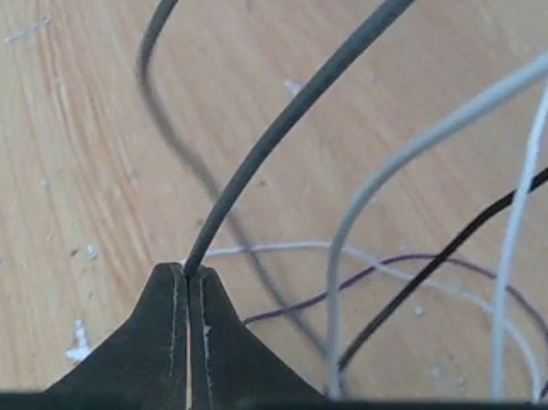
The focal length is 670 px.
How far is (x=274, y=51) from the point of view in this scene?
12.99 inches

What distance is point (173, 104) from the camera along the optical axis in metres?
0.29

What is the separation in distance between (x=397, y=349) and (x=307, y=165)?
0.287ft

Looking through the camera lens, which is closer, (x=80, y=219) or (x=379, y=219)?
(x=80, y=219)

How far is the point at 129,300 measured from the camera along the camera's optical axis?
0.762 ft

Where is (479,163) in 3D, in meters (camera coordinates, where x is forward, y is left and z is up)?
(0.318, -0.094, 0.019)

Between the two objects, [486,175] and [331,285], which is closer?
[331,285]

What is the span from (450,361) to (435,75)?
0.522 ft

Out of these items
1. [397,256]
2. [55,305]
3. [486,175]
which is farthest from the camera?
[486,175]

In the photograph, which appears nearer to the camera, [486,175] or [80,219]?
[80,219]

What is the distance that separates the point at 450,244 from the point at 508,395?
0.06 m

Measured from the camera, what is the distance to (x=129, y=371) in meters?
0.09

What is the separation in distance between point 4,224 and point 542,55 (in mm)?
301

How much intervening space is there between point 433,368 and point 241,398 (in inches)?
7.29

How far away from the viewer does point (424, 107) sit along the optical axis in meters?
0.33

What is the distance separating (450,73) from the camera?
0.35 meters

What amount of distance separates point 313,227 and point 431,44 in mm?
149

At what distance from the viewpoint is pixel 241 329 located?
0.10 metres

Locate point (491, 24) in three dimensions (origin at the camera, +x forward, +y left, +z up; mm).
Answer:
(390, -122, 103)

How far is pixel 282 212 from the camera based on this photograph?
0.893ft

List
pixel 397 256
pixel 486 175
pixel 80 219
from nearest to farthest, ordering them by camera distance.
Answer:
pixel 80 219 < pixel 397 256 < pixel 486 175

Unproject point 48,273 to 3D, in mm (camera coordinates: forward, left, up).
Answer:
(229, 80, -24)

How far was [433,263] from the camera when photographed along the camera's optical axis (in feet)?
0.91
